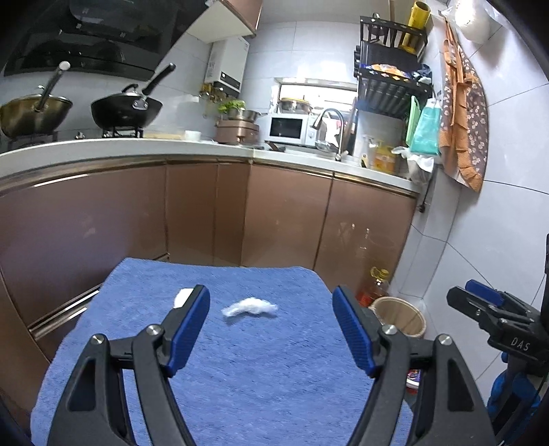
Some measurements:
**Question:** Which of these is closer to the viewer: the spot at pixel (344, 95) or the spot at pixel (446, 188)?
Options: the spot at pixel (344, 95) | the spot at pixel (446, 188)
**Answer:** the spot at pixel (446, 188)

**Question:** Which of these is closer to the viewer: the spot at pixel (259, 236) or the spot at pixel (255, 137)?
Options: the spot at pixel (259, 236) | the spot at pixel (255, 137)
**Answer:** the spot at pixel (259, 236)

**Question:** Which of these is closer to the viewer: the spot at pixel (310, 107) or the spot at pixel (403, 74)?
Options: the spot at pixel (310, 107) | the spot at pixel (403, 74)
**Answer:** the spot at pixel (403, 74)

**Question:** What's the depth to the spot at pixel (140, 309)?
Options: 0.35 metres | 0.12 metres | 0.07 metres | 0.21 metres
**Answer:** 0.35 metres

